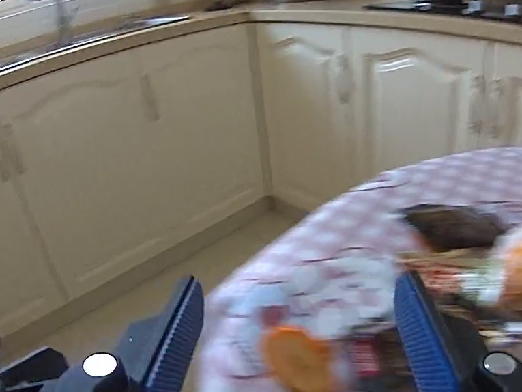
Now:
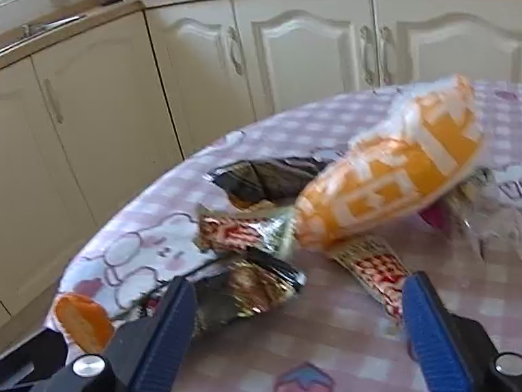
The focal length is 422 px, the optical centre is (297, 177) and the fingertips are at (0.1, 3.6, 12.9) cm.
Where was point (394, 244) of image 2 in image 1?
out of view
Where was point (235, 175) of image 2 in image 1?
[424, 219]
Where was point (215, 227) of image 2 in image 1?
[417, 269]
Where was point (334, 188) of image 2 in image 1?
out of view
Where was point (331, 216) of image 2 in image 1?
out of view
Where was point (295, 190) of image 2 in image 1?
[482, 242]
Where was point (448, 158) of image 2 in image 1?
out of view
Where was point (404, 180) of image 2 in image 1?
out of view
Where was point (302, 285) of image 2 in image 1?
[517, 335]
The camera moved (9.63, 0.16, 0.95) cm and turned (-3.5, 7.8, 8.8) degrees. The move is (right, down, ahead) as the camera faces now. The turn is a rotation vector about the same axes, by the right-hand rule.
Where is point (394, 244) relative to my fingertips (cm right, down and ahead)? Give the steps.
Same point in image 1: out of view, so can't triangulate
Depth by eye ~ 24.3 cm
Right of the camera ~ 5.7 cm
Down from the camera ~ 4.0 cm
Offset = (right, down, depth) - fingertips = (5.7, 4.0, 24.3) - (0.1, 3.6, 12.9) = (5.6, 0.4, 11.4) cm
Between the fingers? no
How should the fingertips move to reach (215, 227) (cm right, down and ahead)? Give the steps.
Same point in image 1: (417, 269)
Lens distortion: small
With the camera's turn undone = (417, 269) rotated by (3.5, -7.8, -8.8) degrees = (366, 226)
Shift in x = 366 - 215 = 151 px
Pixels from centre = 366 - 297 = 69 px
Depth = (focal length * move right - pixels from centre * move ahead) / shift = (422 * 9.63 - 69 * 0.95) / 151 = (4063.86 - 65.55) / 151 = 3998.31 / 151 = 26.5 cm
Right of the camera = (x - centre x) * depth / focal length = (215 - 297) * 26.5 / 422 = -5.1 cm
Down from the camera = (y - centre y) * depth / focal length = (227 - 177) * 26.5 / 422 = 3.1 cm
Offset = (right, down, depth) - fingertips = (-5.1, 3.1, 26.5) - (0.1, 3.6, 12.9) = (-5.2, -0.5, 13.6) cm
Between the fingers? no
